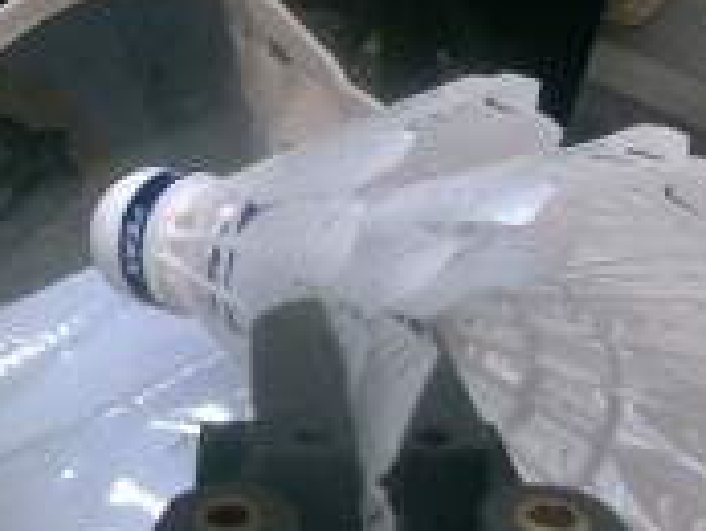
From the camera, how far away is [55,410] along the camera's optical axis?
40.6cm

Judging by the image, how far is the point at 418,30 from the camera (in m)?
1.57

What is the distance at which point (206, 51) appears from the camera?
314 mm

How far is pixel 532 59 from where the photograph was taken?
4.754 feet

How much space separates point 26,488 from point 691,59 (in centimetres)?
177.6

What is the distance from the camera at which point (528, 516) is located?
0.235 feet

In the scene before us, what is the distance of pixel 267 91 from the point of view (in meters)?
0.31

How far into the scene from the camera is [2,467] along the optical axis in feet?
1.26

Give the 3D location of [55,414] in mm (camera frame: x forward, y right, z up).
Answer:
(404, -141, -70)

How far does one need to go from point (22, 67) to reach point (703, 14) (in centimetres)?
195.5

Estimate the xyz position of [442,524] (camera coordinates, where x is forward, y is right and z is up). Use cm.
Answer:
(7.9, 0.8, -2.3)

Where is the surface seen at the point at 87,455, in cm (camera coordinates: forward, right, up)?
(38.8, -12.1, -8.6)

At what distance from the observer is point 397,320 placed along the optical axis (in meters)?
0.12

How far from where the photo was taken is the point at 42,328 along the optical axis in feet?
1.45
